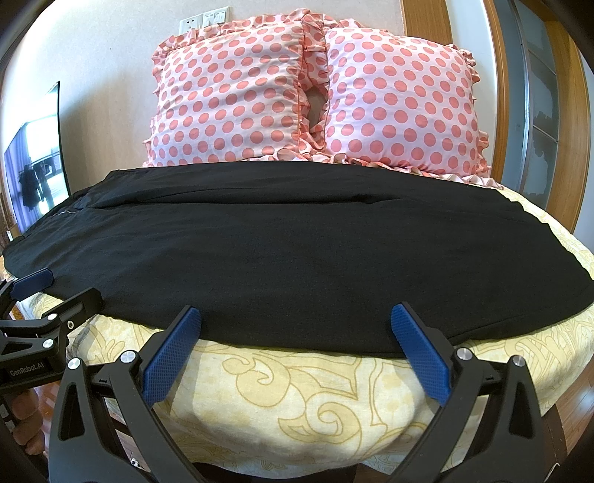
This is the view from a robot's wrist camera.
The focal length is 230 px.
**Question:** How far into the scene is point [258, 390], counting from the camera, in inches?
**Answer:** Looks like 3.2 inches.

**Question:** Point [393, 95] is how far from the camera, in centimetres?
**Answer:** About 37.1 centimetres.

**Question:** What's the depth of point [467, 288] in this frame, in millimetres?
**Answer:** It's about 122 millimetres away.

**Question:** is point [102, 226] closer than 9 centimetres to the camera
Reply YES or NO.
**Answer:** NO

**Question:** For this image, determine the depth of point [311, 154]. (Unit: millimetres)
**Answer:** 453 millimetres.

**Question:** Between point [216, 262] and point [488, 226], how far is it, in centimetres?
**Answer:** Roughly 28.3 centimetres.

